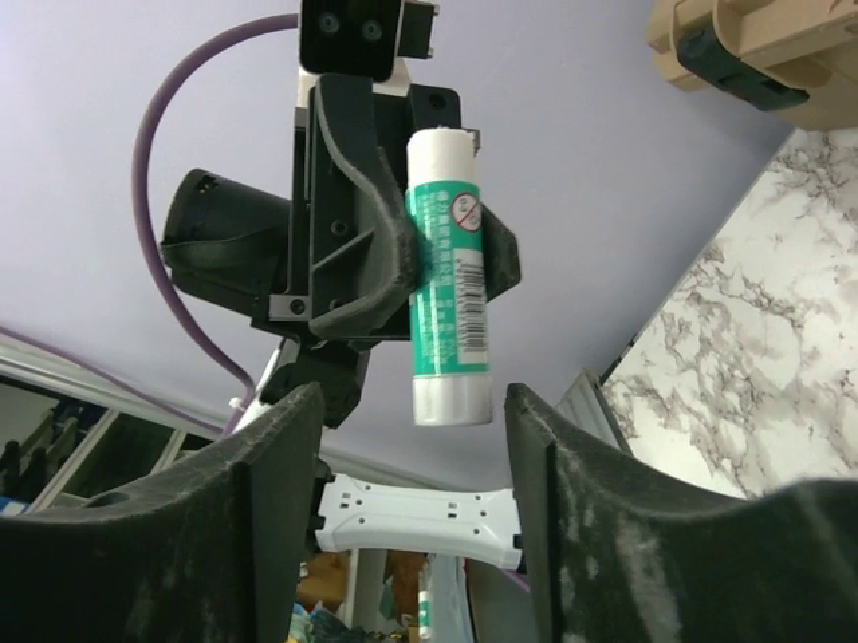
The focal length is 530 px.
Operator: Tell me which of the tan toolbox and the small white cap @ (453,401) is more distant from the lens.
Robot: The tan toolbox.
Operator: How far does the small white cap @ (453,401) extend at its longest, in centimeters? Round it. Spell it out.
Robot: Two centimetres.
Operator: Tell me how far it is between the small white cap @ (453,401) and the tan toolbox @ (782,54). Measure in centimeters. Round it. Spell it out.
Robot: Forty-one centimetres.
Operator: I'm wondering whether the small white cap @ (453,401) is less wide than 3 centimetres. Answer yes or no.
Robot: Yes.
